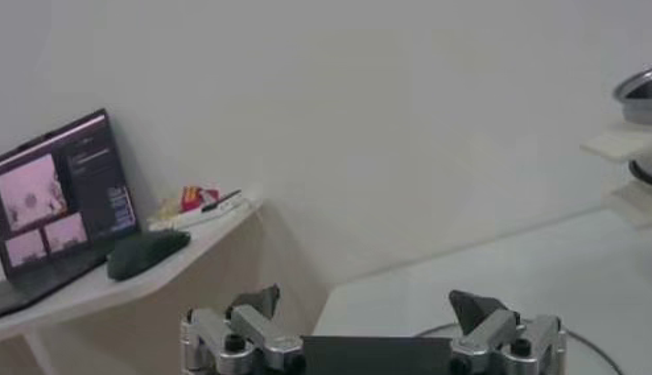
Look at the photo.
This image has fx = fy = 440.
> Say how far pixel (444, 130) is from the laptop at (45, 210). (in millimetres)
I get 804 millimetres.
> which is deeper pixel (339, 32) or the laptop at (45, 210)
the laptop at (45, 210)
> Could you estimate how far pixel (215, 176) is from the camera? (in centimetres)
Estimated at 82.8 centimetres.
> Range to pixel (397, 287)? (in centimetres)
Somewhere near 70.5 centimetres.
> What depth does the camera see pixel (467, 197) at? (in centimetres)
Approximately 71.9 centimetres.
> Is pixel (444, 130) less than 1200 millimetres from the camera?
Yes
